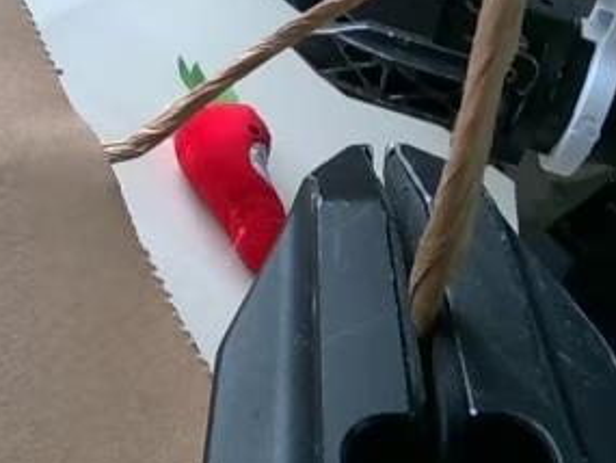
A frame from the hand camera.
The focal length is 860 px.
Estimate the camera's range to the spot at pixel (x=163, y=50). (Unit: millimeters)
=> 498 mm from the camera.
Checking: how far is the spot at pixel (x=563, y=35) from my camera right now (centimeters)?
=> The spot at pixel (x=563, y=35) sits about 27.8 cm away.
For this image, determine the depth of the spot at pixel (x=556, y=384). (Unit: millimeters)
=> Approximately 63 mm.
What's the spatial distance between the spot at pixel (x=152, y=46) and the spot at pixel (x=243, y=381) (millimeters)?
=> 456 mm
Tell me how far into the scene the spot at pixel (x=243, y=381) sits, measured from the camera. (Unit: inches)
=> Close to 2.5 in.
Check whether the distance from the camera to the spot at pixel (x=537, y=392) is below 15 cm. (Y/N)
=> Y
